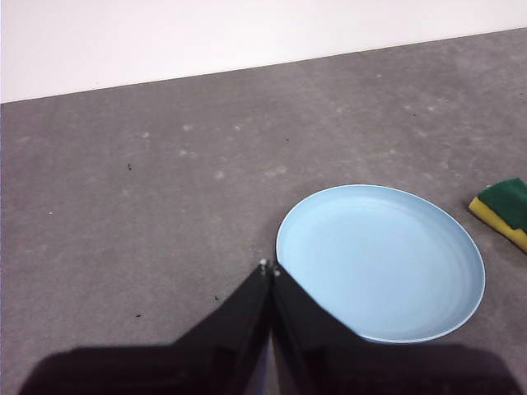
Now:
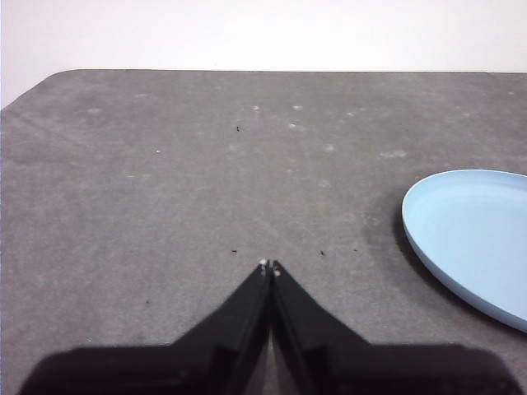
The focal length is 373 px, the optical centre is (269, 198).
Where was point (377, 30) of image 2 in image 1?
[253, 28]
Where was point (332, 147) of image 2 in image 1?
[221, 173]
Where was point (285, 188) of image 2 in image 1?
[180, 232]
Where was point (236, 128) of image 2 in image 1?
[128, 167]
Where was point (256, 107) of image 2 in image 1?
[146, 134]
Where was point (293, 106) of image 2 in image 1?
[183, 126]
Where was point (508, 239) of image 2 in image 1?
[362, 249]
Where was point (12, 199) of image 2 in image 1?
out of view
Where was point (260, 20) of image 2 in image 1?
[134, 33]
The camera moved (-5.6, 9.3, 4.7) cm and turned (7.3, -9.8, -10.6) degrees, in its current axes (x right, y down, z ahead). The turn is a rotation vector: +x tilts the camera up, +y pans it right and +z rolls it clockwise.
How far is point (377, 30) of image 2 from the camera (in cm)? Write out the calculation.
In image 1: (253, 28)
Lens distortion: small
Corrected for the turn = (253, 28) rotated by (-7.3, 9.8, 10.6) degrees = (342, 86)
Shift in y = 86 − 30 = 56 px
Pixels from centre = 86 − 198 = -112 px
Depth = (focal length × move down − pixels from centre × move ahead) ÷ shift = (373 × 9.3 − (-112) × 4.7) ÷ 56 = (3468.9 − (-526.4)) ÷ 56 = 3995.3 ÷ 56 = 71.3 cm
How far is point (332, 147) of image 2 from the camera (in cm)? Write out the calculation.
In image 1: (221, 173)
Lens distortion: small
Corrected for the turn = (221, 173) rotated by (-7.3, 9.8, 10.6) degrees = (286, 218)
Shift in y = 218 − 147 = 71 px
Pixels from centre = 218 − 198 = 20 px
Depth = (focal length × move down − pixels from centre × move ahead) ÷ shift = (373 × 9.3 − 20 × 4.7) ÷ 71 = (3468.9 − 94) ÷ 71 = 3374.9 ÷ 71 = 47.5 cm
